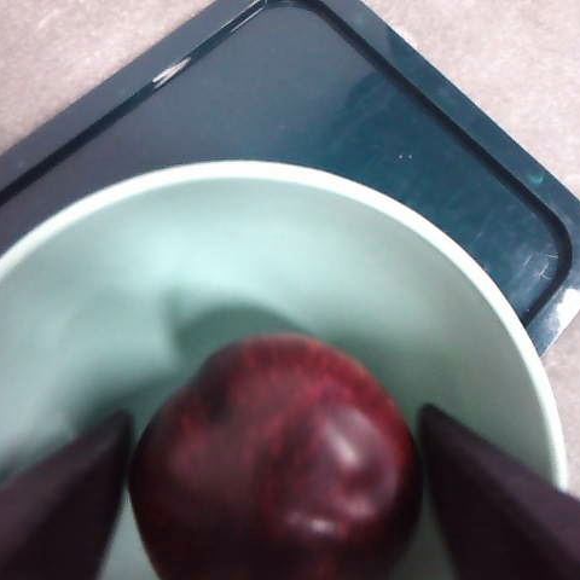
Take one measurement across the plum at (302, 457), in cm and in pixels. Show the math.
True size ≈ 5.4 cm
Opposite edges: (134, 457), (416, 457)
Size in the image = 416 − 134 = 282 px
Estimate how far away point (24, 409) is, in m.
0.122
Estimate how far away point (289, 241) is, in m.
0.140
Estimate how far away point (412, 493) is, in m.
0.099
